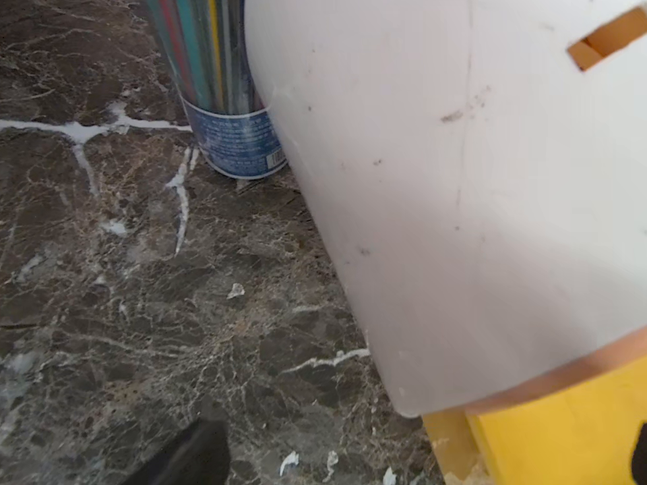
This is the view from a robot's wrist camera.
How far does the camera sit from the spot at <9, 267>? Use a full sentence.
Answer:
From the viewpoint of this photo, the spot at <9, 267> is 312 mm away.
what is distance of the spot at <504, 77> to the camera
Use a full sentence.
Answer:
Looking through the camera, the spot at <504, 77> is about 103 mm away.
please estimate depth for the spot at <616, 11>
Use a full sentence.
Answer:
The distance from the camera to the spot at <616, 11> is 90 mm.
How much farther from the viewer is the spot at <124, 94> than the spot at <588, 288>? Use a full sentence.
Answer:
The range offset of the spot at <124, 94> beyond the spot at <588, 288> is 251 mm.
